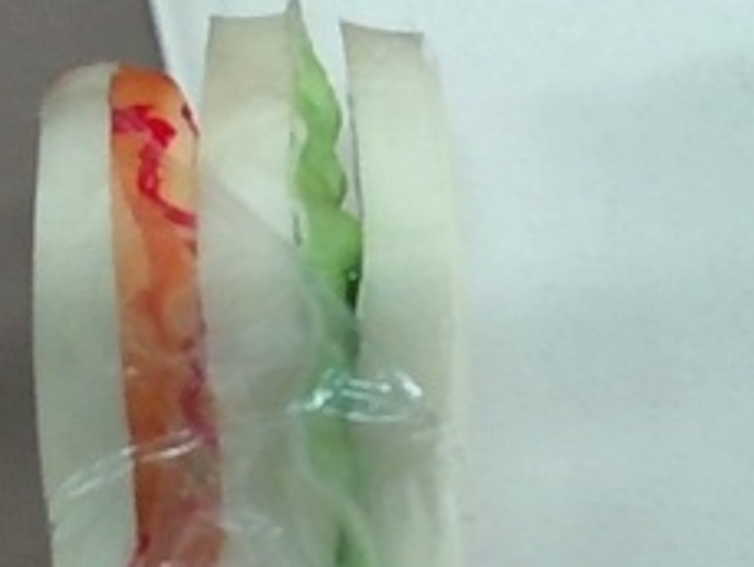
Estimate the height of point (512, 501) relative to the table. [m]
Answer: 0.000
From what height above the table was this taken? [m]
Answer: 0.265
